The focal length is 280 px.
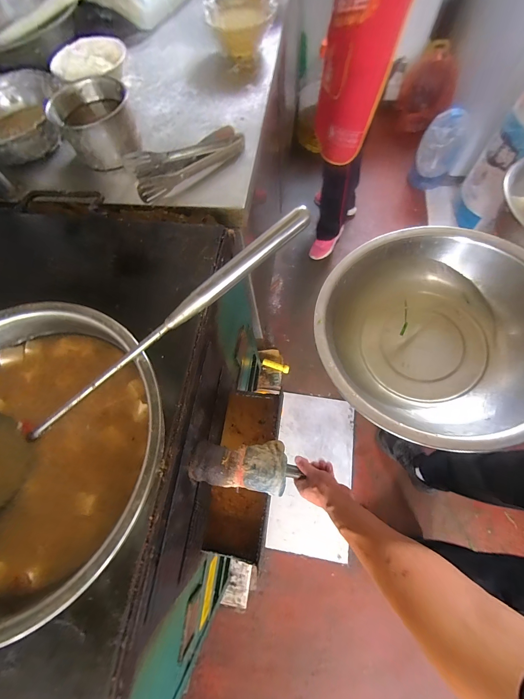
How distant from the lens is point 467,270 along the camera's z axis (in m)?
0.47

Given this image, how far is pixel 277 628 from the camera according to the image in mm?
1019

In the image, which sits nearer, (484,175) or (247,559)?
(247,559)

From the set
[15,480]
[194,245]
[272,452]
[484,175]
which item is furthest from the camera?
[484,175]

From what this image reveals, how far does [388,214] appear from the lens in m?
1.67

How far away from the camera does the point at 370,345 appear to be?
1.565ft

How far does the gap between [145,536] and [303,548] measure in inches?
38.78

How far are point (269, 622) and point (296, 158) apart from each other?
7.530ft

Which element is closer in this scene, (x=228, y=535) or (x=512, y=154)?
(x=228, y=535)

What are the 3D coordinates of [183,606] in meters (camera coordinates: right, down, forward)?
(-0.139, 0.456, 0.501)

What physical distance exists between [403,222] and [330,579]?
182.5 cm

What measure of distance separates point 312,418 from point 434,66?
2073 millimetres

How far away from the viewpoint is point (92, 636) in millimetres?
283

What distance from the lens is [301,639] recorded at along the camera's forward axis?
102.6 cm

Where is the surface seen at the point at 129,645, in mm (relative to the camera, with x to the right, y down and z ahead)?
(-136, 303, 289)

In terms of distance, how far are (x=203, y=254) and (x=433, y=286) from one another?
0.40 m

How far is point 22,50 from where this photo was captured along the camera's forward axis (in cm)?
72.0

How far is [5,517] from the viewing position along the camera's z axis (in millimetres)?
259

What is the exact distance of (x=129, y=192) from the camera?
1.956 ft

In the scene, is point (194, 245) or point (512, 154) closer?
point (194, 245)

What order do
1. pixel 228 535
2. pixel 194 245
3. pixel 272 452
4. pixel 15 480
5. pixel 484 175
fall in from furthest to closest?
pixel 484 175, pixel 228 535, pixel 194 245, pixel 272 452, pixel 15 480

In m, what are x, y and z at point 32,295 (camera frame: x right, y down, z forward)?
(-0.351, -0.084, 0.430)

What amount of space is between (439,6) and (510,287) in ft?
8.32
